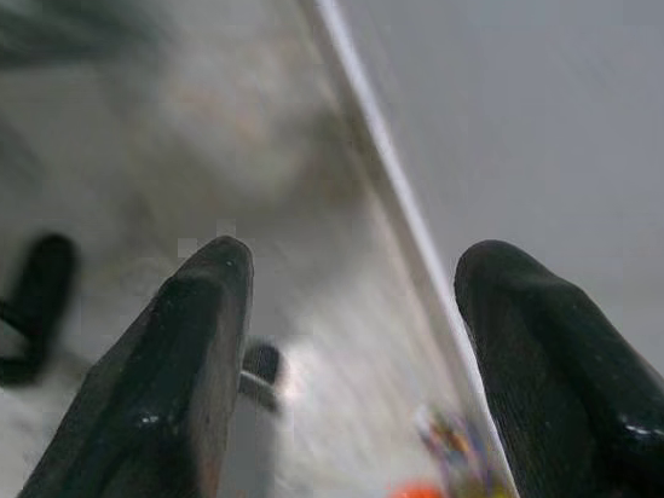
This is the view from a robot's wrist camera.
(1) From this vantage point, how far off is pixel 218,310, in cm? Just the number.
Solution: 7.1
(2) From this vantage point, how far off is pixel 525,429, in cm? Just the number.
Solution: 7.4
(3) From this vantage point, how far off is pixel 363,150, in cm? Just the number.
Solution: 65.6
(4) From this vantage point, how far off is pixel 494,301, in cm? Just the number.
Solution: 8.4
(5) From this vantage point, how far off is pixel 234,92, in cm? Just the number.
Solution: 66.3
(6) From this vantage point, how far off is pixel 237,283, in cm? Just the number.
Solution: 8.3
